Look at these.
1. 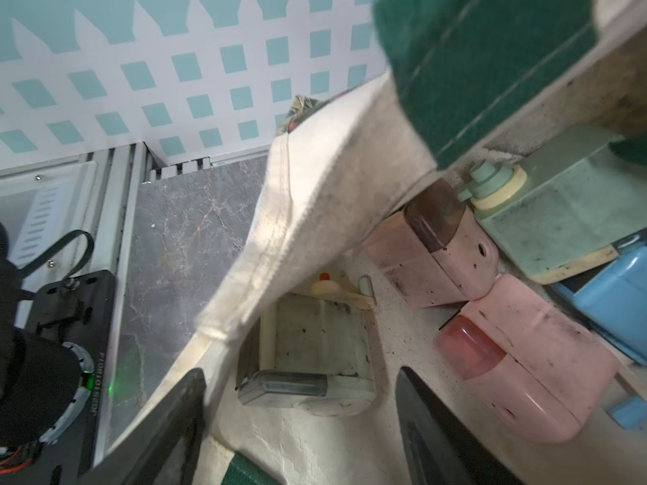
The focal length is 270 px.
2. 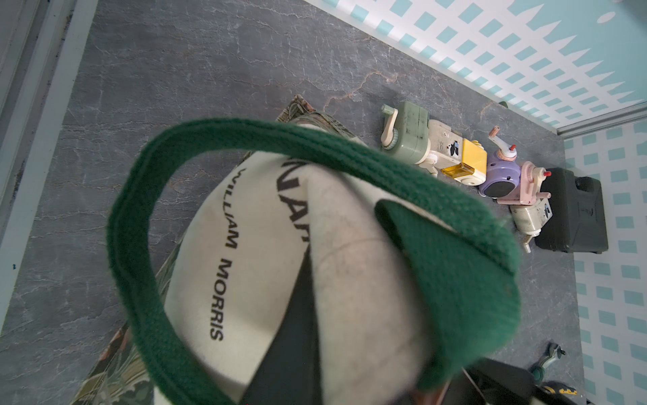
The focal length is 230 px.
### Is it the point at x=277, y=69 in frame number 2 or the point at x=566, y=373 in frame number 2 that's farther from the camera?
the point at x=566, y=373 in frame number 2

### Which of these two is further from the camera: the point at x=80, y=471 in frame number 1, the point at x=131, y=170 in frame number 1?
the point at x=131, y=170 in frame number 1

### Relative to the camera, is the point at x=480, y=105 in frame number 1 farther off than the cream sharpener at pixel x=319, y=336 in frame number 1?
no

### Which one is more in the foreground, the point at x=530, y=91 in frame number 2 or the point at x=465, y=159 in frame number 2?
the point at x=465, y=159 in frame number 2

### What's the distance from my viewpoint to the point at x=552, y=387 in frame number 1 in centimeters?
16.9 centimetres

